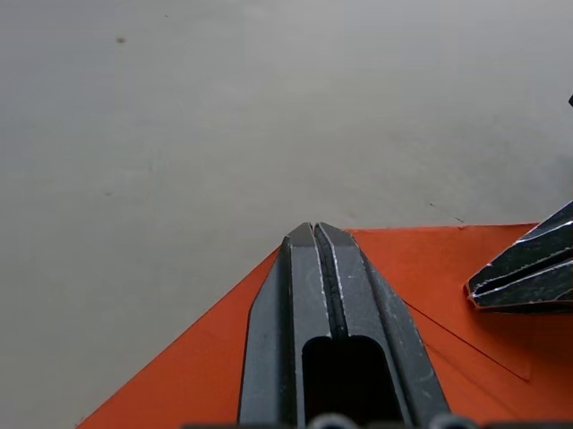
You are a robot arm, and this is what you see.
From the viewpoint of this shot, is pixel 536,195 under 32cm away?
Yes.
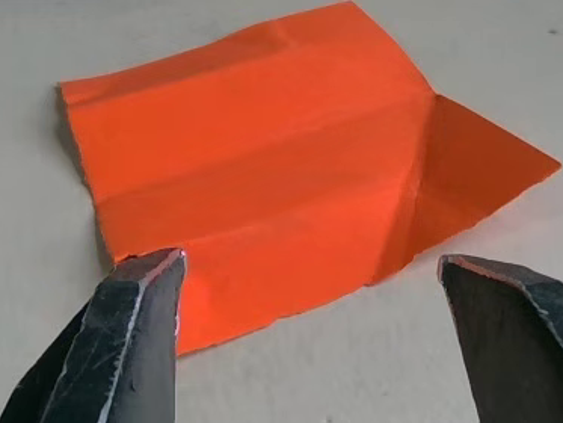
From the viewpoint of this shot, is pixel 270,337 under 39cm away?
Yes.
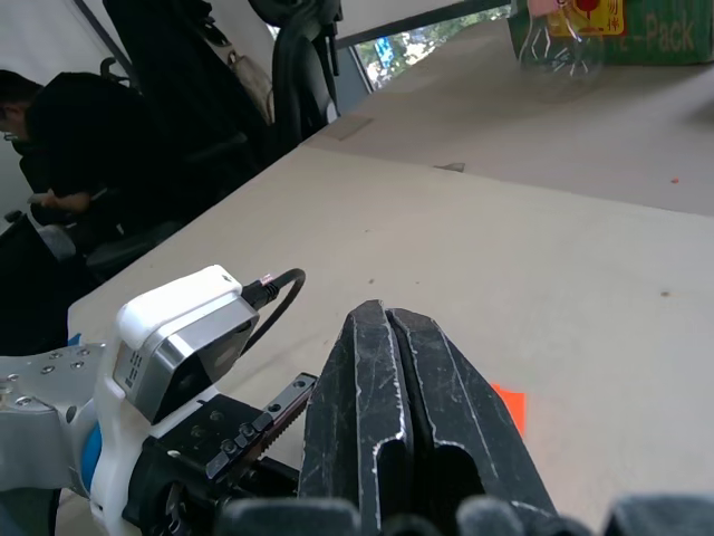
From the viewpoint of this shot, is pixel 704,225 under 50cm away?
Yes.
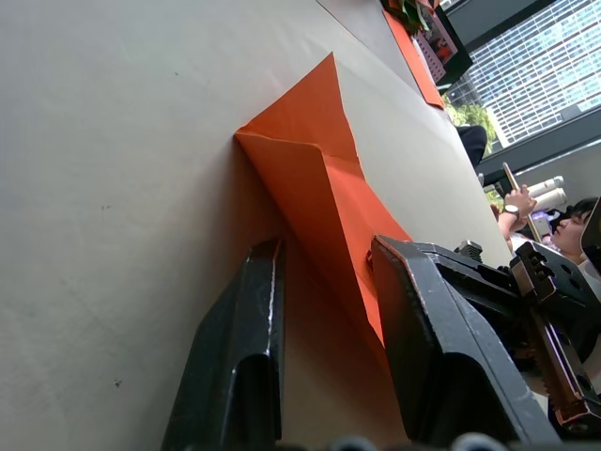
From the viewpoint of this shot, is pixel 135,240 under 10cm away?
Yes.
